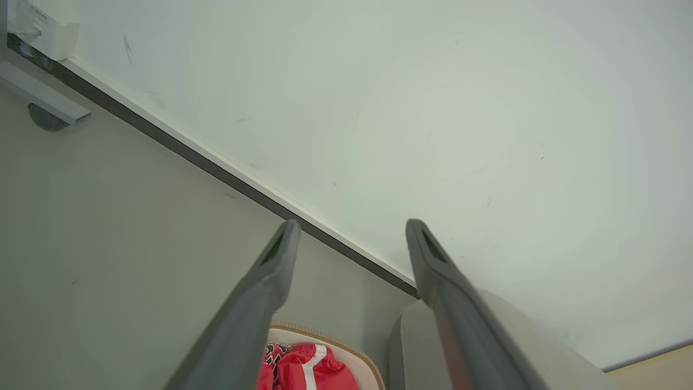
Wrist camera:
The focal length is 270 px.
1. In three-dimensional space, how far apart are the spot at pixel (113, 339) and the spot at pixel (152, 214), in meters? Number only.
0.255
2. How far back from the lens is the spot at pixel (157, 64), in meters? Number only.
0.563
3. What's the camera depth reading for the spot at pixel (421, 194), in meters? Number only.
0.730
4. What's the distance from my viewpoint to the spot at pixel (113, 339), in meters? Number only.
0.397
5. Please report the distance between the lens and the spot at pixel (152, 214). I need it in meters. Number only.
0.556
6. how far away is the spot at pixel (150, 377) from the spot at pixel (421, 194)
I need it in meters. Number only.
0.683
